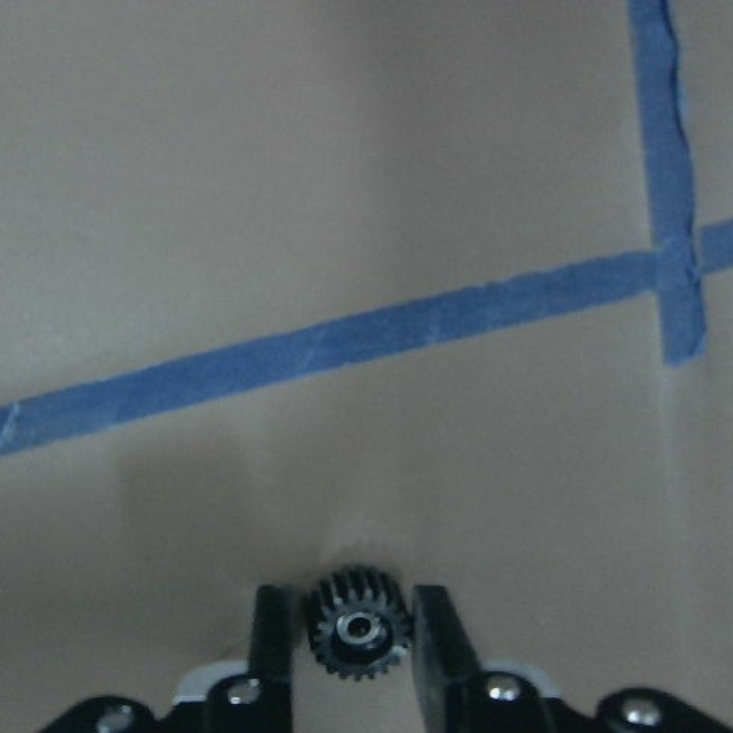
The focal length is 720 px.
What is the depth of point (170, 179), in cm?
13.5
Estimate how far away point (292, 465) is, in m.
0.150
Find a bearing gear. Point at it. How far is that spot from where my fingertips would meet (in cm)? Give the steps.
Where the fingertips would meet: pixel (351, 629), depth: about 16.0 cm
Bearing gear: pixel (358, 618), depth: about 15.5 cm
Ahead = object depth - fingertip depth = 15.5 - 16.0 = -0.5 cm
Right of the fingertips: about 0.1 cm
Down from the fingertips: about -0.4 cm
Straight-line distance = sqrt(ahead^2 + right^2 + down^2) = sqrt((-0.5)^2 + 0.1^2 + (-0.4)^2) = 0.6 cm
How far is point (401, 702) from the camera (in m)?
0.166
